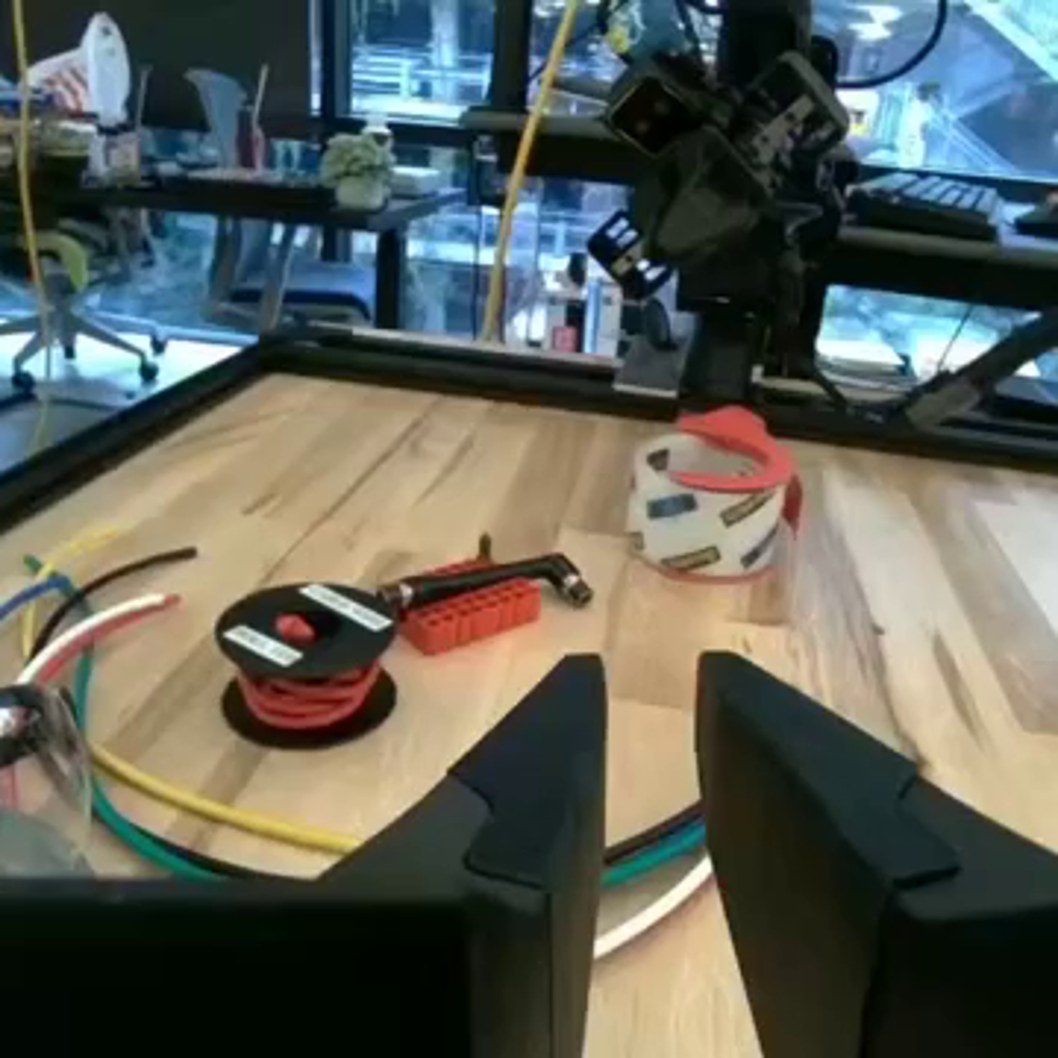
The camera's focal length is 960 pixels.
What width must the gripper clear to close on the tape roll at pixel x=712, y=504 (inches)? Just the number.
3.6

What width must the gripper clear to close on the spool at pixel x=301, y=633 (inches)? Just the number.
2.0

For this image, determine the depth of the tape roll at pixel x=712, y=504. (in inches) Just the number.
19.0

